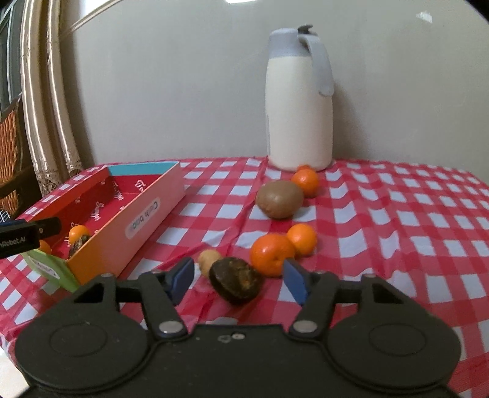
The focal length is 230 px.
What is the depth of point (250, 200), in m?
0.33
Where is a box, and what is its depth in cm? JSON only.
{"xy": [122, 214], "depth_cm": 22.0}
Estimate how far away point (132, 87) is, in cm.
53.7
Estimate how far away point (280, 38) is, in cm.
30.4
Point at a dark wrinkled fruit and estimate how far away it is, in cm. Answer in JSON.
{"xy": [237, 283], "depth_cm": 16.7}
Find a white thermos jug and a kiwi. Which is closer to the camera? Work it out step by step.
White thermos jug: pixel (299, 101), depth: about 34.0 cm
Kiwi: pixel (280, 199), depth: about 26.5 cm
Comparison: 26.5 < 34.0
Closer: kiwi
